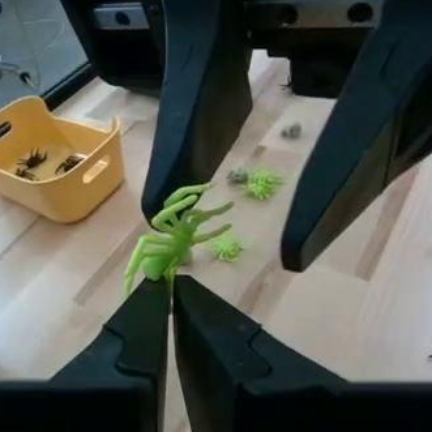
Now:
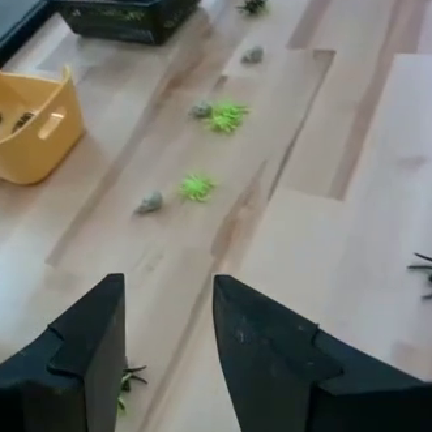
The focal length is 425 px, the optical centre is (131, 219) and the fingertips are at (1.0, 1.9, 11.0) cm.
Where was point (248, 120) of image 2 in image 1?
[283, 191]
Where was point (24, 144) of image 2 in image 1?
[68, 185]
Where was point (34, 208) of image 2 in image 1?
[68, 246]
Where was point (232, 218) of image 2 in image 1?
[260, 282]
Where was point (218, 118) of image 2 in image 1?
[253, 185]
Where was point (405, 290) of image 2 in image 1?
[426, 378]
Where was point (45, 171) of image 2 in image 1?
[83, 213]
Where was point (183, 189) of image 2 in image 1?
[213, 248]
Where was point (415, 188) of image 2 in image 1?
out of view
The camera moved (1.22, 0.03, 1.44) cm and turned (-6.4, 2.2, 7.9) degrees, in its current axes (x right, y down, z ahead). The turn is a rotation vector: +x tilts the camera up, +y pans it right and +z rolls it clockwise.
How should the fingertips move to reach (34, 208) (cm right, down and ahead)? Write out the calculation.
In image 1: (68, 246)
Lens distortion: small
Without the rotation = (68, 246) rotated by (6.4, -2.2, -7.9) degrees = (52, 208)
Parallax in x = 52 - 34 = 18 px
Pixels from centre = 52 - 131 = -79 px
Depth = (focal length · move right - pixels from centre · move ahead) / parallax = (425 · 1.22 - (-79) · 1.44) / 18 = (518.5 - (-113.76)) / 18 = 632.26 / 18 = 35.1 cm
Right of the camera = (x - centre x) · depth / focal length = (34 - 131) · 35.1 / 425 = -8.0 cm
Down from the camera = (y - centre y) · depth / focal length = (208 - 219) · 35.1 / 425 = -0.9 cm
From the fingertips = (right, down, depth) - fingertips = (-8.0, -0.9, 35.1) - (1.0, 1.9, 11.0) = (-9.0, -2.8, 24.1) cm
Between the fingers? no
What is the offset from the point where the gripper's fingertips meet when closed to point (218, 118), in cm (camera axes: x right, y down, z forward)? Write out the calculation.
In image 1: (253, 185)
Lens distortion: small, but the parallax is too slight for a reliable depth
Depth ≈ 33.9 cm
Right of the camera = (x - centre x) · depth / focal length = (218 - 131) · 33.9 / 425 = 6.9 cm
Down from the camera = (y - centre y) · depth / focal length = (118 - 219) · 33.9 / 425 = -8.1 cm
From the fingertips = (right, down, depth) - fingertips = (6.9, -8.1, 33.9) - (1.0, 1.9, 11.0) = (5.9, -10.0, 22.9) cm
Between the fingers? no
